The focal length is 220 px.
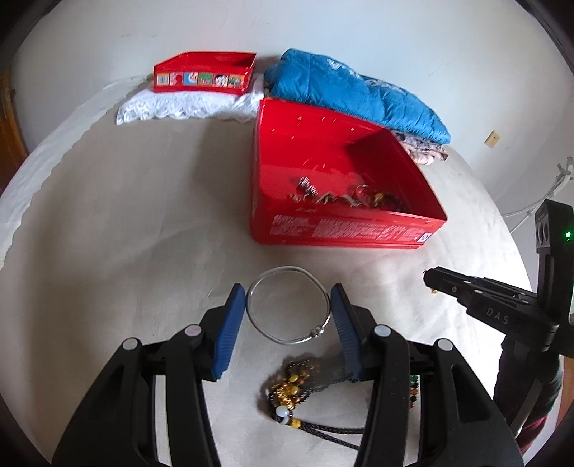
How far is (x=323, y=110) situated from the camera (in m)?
0.330

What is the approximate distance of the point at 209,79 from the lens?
36.5 centimetres

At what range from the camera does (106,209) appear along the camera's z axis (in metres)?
0.204

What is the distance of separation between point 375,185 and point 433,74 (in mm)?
641

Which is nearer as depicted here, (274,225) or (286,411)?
(286,411)

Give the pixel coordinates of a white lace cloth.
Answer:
(187, 106)

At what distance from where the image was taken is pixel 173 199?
23.7 cm

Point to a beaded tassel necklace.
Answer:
(294, 388)

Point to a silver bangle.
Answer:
(287, 305)

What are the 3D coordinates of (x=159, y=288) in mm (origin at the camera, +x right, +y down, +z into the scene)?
(-121, 49, 178)

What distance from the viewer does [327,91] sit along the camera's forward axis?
0.373 meters

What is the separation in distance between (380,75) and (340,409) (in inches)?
33.15

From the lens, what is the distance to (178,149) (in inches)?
11.40

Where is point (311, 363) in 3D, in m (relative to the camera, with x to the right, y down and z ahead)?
(0.021, 0.112, 0.172)

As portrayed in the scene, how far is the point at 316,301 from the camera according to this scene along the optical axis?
0.210 meters

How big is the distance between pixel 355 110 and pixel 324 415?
0.501 m

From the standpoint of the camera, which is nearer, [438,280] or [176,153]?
[438,280]

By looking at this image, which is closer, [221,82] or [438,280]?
[438,280]

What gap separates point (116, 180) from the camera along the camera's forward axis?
231mm

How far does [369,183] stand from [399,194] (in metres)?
0.057
